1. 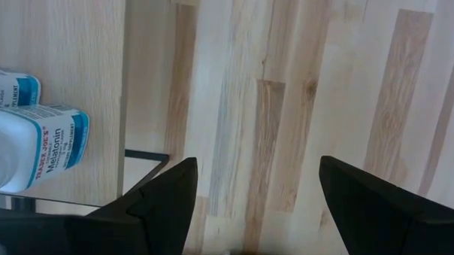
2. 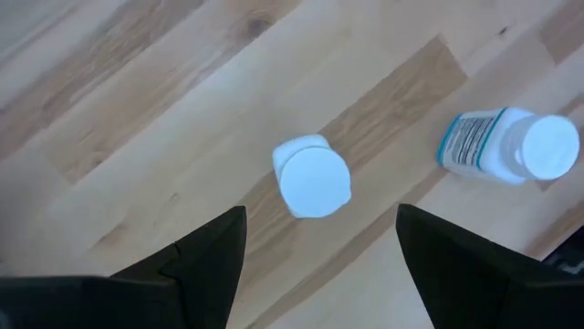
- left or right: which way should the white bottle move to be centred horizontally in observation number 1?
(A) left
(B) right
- (B) right
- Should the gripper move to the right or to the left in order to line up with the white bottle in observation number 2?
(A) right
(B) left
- (A) right
